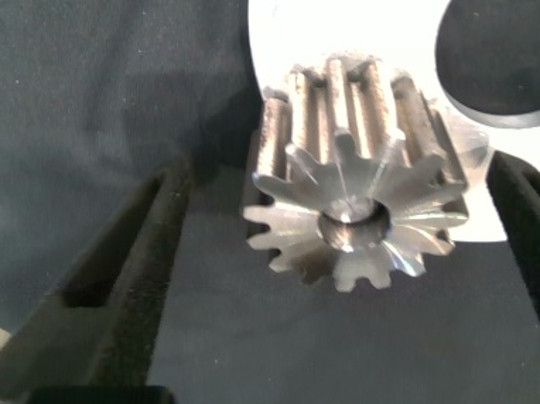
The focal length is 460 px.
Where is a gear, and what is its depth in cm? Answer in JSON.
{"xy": [358, 173], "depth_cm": 9.4}
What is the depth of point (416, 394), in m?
0.238
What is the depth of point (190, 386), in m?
0.236
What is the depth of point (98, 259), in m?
0.089
